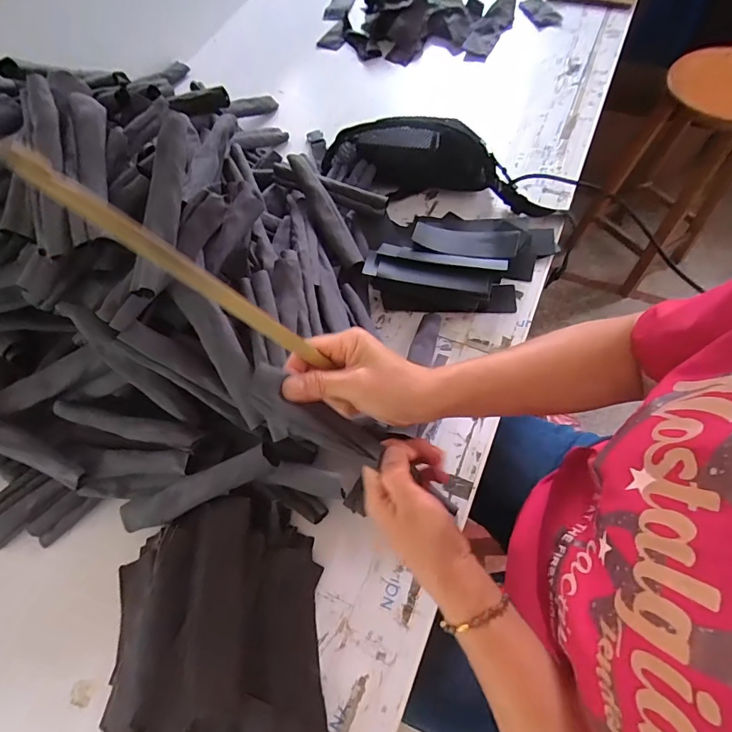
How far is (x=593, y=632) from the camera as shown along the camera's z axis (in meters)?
0.27

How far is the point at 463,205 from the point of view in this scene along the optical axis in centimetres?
72.1

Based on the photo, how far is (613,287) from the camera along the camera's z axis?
5.029ft

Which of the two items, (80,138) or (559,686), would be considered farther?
(80,138)

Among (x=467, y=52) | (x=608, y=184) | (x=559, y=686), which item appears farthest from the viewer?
(x=608, y=184)

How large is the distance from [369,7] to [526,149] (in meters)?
0.48

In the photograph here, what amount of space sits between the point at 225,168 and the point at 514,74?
0.70 meters

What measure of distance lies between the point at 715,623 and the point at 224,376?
43.3 cm

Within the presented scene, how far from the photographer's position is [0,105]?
50.4 cm

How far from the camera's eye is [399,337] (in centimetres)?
61.6

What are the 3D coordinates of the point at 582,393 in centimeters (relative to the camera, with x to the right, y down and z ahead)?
(20.4, 2.6, 41.2)

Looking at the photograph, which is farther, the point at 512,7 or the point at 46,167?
the point at 512,7

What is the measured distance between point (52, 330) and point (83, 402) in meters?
0.10

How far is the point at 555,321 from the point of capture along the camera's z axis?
1.52 meters

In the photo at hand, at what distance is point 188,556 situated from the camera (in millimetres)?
456

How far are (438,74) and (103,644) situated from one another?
1117mm

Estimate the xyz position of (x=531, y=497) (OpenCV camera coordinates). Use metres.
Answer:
(0.199, 0.157, 0.524)

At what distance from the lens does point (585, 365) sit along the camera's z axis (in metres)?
0.40

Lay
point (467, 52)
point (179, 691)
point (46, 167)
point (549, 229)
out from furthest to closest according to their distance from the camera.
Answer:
1. point (467, 52)
2. point (549, 229)
3. point (179, 691)
4. point (46, 167)

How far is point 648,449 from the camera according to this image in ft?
0.92

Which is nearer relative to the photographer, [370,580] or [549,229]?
[370,580]

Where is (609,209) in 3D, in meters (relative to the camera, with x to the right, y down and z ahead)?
(0.832, -0.535, 1.492)

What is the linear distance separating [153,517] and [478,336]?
0.46 m
